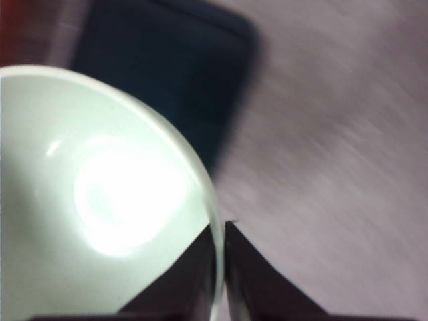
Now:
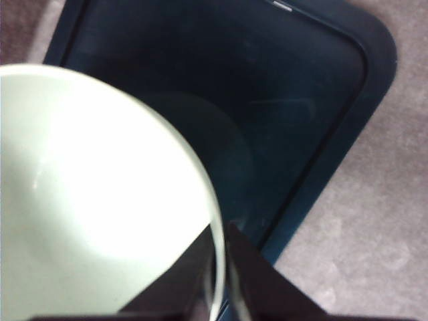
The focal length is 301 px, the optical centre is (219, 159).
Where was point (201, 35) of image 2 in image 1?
[166, 41]
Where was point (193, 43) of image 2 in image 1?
[162, 46]
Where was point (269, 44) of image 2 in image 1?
[204, 44]
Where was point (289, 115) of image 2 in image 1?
[218, 82]
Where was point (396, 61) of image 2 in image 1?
[272, 49]
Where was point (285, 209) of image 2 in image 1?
[220, 137]
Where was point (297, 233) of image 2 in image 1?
[230, 153]
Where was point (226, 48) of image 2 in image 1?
[181, 48]
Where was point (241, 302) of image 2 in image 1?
on the gripper
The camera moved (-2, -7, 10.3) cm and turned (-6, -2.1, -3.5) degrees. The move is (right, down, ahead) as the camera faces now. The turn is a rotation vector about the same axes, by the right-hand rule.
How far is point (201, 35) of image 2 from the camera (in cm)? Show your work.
In image 1: (166, 41)
Lens distortion: small
Corrected for the turn = (166, 41) rotated by (6, 2.1, 3.5) degrees = (184, 1)
Disparity in y = 1 - 35 = -34 px
Pixels from centre = 1 - 159 = -158 px
Depth = (focal length × move down - pixels from centre × move ahead) / disparity = (301 × (-7) - (-158) × 10.3) / (-34) = (-2107 - (-1627.4)) / (-34) = -479.6 / (-34) = 14.1 cm
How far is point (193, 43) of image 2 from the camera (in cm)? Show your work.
In image 1: (162, 46)
Lens distortion: small
Corrected for the turn = (162, 46) rotated by (6, 2.1, 3.5) degrees = (179, 6)
Disparity in y = 6 - 43 = -37 px
Pixels from centre = 6 - 159 = -153 px
Depth = (focal length × move down - pixels from centre × move ahead) / disparity = (301 × (-7) - (-153) × 10.3) / (-37) = (-2107 - (-1575.9)) / (-37) = -531.1 / (-37) = 14.4 cm
